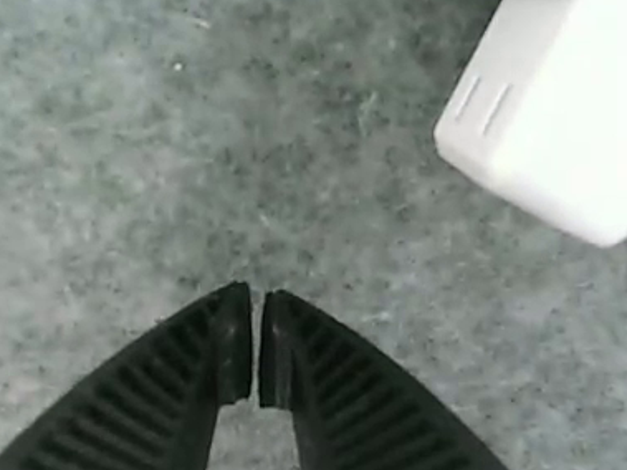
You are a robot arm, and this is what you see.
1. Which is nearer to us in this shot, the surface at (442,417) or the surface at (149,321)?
The surface at (442,417).
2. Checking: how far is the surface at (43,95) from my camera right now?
~112 millimeters.
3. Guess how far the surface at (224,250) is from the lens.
~123 millimeters.
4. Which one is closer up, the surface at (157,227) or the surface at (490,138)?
The surface at (490,138).
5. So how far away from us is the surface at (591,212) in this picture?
~87 millimeters.
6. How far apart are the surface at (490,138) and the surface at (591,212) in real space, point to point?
~14 millimeters.
